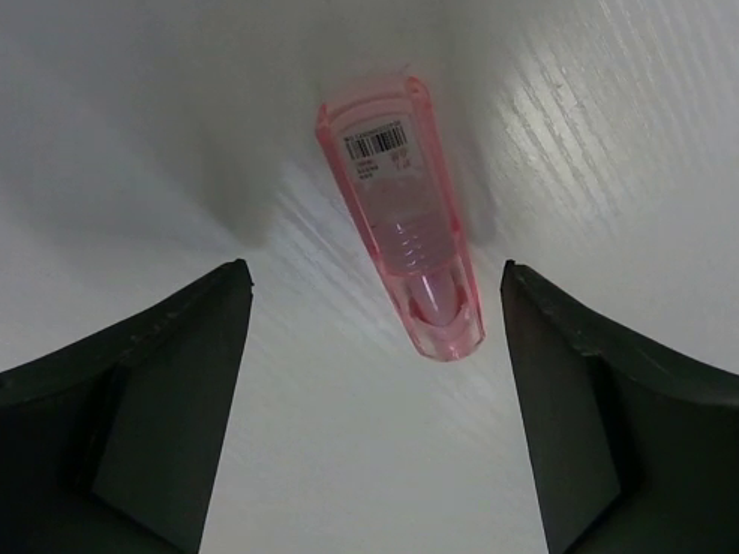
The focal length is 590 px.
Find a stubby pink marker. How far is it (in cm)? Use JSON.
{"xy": [379, 141], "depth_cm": 13.0}
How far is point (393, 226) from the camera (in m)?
0.141
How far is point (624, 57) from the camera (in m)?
0.136
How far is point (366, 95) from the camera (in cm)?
12.9
